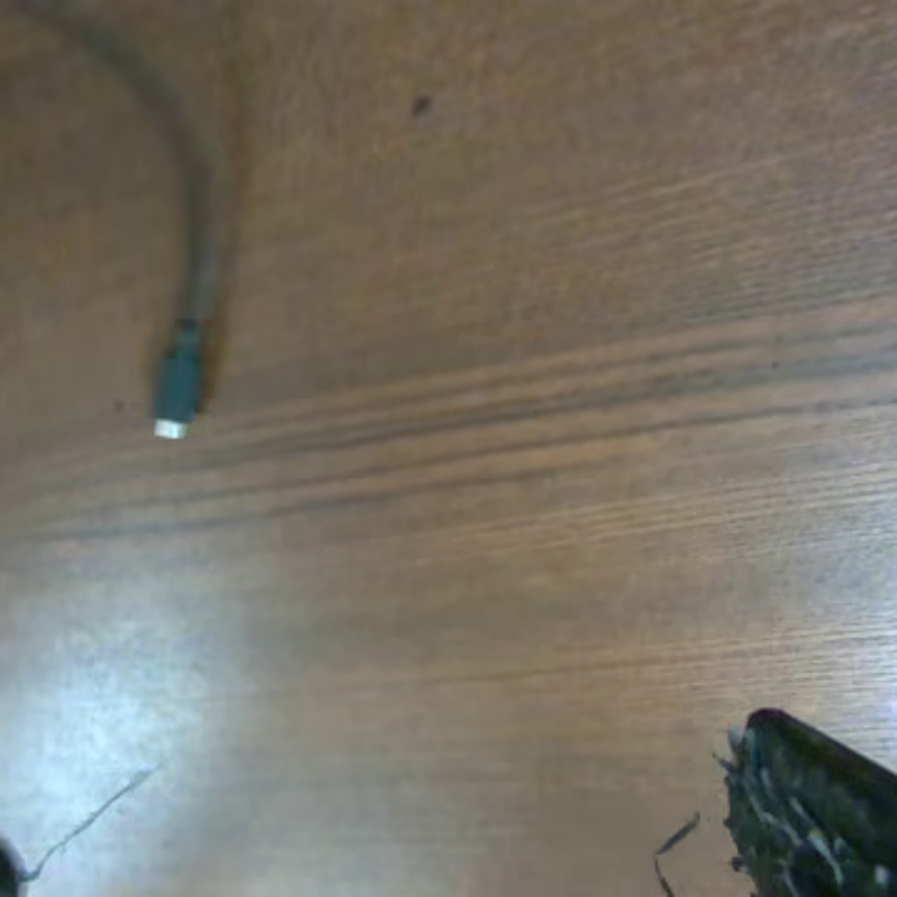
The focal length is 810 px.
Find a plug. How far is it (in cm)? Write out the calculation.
Position in the image: (175, 394)
Edge pixels: (173, 438), (186, 322)
Size in the image = sqrt((186 - 173)^2 + (438 - 322)^2) = 117 px
True size ≈ 4.0 cm
Distance from the camera = focal length * true size / size in the image = 810 * 4.0 / 117 = 27.7 cm
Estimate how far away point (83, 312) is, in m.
0.273
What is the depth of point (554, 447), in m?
0.243
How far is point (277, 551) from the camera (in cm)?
28.1
